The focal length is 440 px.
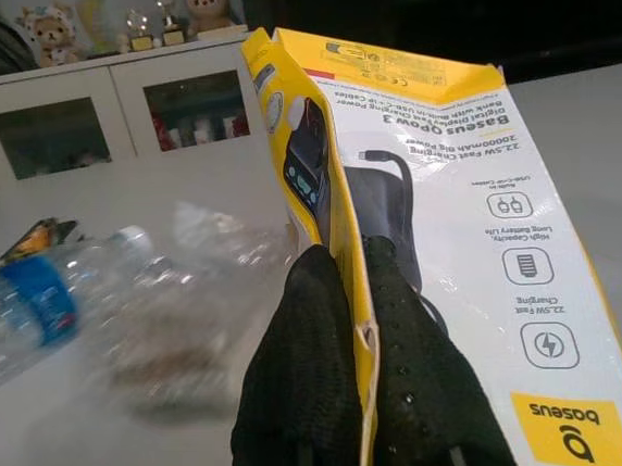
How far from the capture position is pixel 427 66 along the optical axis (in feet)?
0.627

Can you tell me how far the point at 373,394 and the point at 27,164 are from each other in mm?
1297

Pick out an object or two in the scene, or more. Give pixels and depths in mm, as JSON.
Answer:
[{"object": "yellow box", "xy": [443, 243], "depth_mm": 133}]

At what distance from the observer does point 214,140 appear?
123.8cm

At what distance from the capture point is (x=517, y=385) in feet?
0.336

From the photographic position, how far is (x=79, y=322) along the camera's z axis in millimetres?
243

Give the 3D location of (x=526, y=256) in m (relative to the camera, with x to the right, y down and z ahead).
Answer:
(0.061, 0.007, 0.126)

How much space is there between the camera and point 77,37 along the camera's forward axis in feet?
4.063

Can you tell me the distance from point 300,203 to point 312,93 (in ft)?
0.103

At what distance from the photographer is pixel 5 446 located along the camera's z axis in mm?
189

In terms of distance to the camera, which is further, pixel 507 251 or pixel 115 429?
pixel 115 429

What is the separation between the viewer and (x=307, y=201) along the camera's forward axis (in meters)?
0.127

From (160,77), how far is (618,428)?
3.787 ft

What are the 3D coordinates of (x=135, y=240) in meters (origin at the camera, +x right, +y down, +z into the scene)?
(-0.113, 0.005, 0.282)

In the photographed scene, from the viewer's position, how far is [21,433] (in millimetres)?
194

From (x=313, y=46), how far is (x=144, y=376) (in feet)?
0.554

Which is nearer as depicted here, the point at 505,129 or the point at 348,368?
the point at 348,368

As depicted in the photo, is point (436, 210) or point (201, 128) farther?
point (201, 128)
